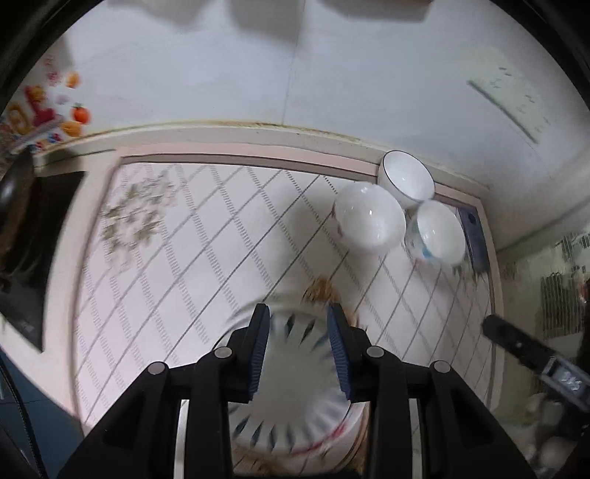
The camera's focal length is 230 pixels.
> What's the depth to point <422, 250>?
1: 124 mm 2: 519 mm 3: 322 mm 4: 200 mm
3: 322 mm
> What's the depth to point <149, 267>?
1: 293 mm 2: 161 mm 3: 531 mm 4: 89 mm
1: 293 mm
> What's the depth to point <352, 135>?
1: 382 mm 2: 79 mm 3: 133 mm 4: 226 mm
1: 382 mm
> What's the depth to point <337, 422>?
1: 111 mm 2: 438 mm 3: 220 mm 4: 872 mm
3: 220 mm
